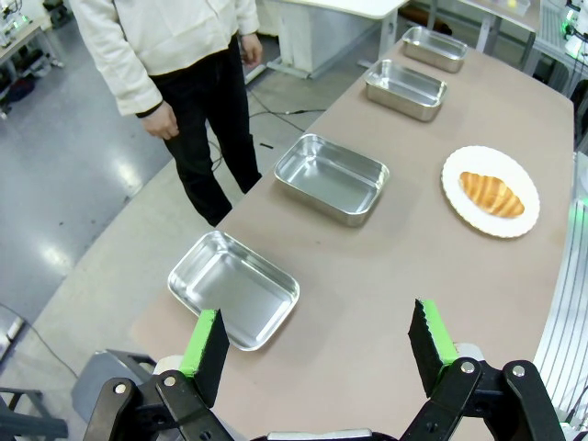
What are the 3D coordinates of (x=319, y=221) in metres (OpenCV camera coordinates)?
(0.044, -0.006, 0.584)

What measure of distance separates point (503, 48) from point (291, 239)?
332.4cm

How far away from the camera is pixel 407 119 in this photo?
27.84 inches

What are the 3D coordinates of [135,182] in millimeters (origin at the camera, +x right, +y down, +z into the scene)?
(-972, -264, 1881)

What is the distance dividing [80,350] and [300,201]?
1.513 m

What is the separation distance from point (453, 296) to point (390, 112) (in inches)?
17.40

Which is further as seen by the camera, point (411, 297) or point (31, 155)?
point (31, 155)

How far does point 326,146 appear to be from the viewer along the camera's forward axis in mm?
614

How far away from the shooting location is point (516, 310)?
1.537 feet

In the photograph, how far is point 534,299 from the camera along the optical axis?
47.5 cm

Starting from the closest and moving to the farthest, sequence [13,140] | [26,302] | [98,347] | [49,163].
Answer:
[98,347]
[26,302]
[49,163]
[13,140]

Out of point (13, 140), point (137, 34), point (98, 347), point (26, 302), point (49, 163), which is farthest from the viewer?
point (13, 140)

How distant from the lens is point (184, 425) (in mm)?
74

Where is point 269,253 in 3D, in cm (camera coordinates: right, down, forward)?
(-4.1, 4.6, 55.8)

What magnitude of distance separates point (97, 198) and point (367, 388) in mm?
1987

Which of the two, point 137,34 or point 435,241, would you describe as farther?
point 137,34

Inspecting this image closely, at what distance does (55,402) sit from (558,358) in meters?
2.044

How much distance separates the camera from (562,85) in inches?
53.24

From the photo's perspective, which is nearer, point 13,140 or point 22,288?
point 22,288

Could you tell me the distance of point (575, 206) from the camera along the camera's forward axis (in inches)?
27.58

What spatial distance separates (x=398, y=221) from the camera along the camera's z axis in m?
0.574

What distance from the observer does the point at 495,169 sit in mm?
607

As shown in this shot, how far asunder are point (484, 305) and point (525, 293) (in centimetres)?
9.4
